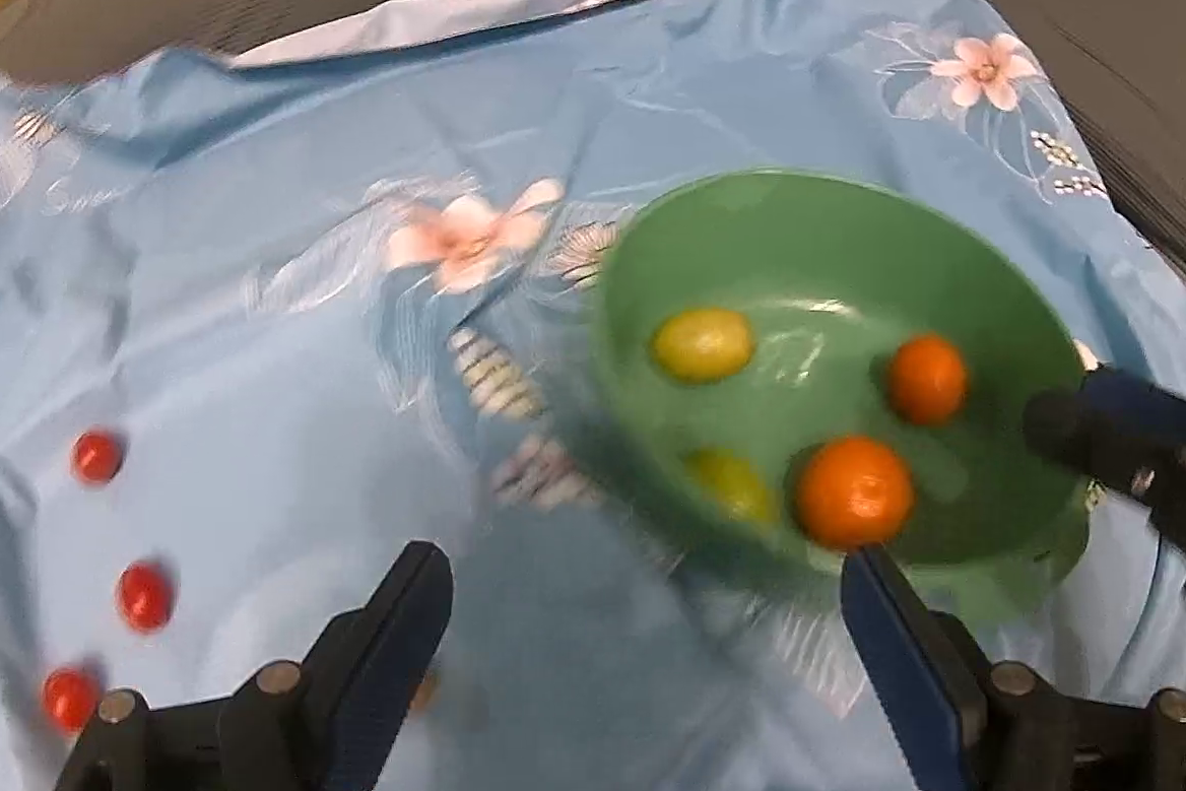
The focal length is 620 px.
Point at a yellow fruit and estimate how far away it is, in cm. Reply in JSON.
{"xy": [700, 342], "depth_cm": 27.1}
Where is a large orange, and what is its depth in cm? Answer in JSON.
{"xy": [852, 498], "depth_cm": 21.9}
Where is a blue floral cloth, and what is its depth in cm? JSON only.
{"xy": [316, 273], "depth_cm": 28.1}
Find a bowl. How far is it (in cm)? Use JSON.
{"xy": [835, 268], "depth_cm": 30.6}
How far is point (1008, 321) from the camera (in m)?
0.26
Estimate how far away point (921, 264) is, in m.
0.29
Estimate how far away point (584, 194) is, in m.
0.37
